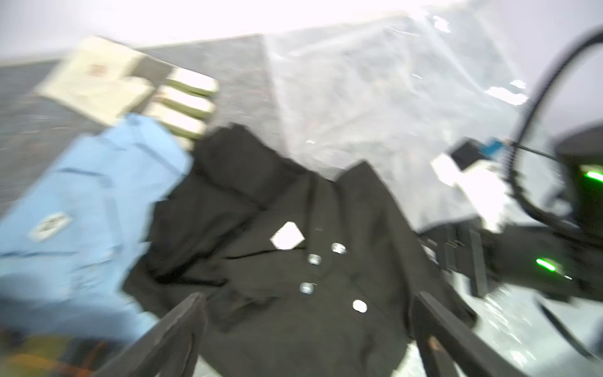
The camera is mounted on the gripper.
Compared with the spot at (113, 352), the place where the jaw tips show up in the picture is higher.
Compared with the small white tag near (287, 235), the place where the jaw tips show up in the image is lower.
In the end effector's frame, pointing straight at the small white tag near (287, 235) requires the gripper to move down.
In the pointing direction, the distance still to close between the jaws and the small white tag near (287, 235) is 156 millimeters.
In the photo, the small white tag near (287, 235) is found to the left of the gripper.
